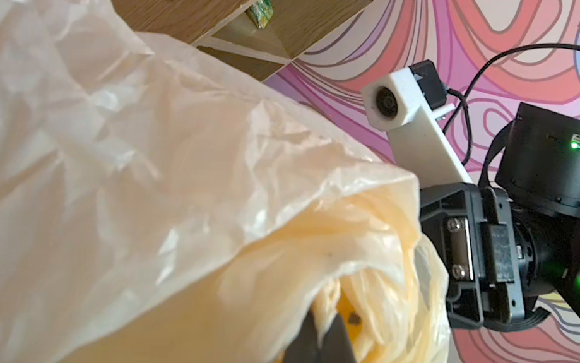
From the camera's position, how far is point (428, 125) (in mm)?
256

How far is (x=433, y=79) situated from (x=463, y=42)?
40.1 cm

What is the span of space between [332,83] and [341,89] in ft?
0.056

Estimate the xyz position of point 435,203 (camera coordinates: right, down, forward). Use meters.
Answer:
(0.075, 0.009, 0.220)

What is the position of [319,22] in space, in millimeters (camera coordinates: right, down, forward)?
(43, -216, 580)

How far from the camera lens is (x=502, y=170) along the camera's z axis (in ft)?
0.967

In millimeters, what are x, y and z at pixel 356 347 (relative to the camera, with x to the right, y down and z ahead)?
(14, 30, 91)

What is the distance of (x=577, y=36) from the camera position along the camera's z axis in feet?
1.854

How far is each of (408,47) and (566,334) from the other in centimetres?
46.4

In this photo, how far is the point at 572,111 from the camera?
586mm

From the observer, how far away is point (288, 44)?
0.596 m

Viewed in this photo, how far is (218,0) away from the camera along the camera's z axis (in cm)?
28.7

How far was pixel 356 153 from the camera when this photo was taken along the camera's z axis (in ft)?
0.321

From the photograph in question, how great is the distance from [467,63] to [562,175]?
1.274 ft

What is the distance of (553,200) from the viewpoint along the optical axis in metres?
0.271

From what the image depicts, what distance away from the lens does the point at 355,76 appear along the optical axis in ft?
2.128

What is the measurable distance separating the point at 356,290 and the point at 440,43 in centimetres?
60.4
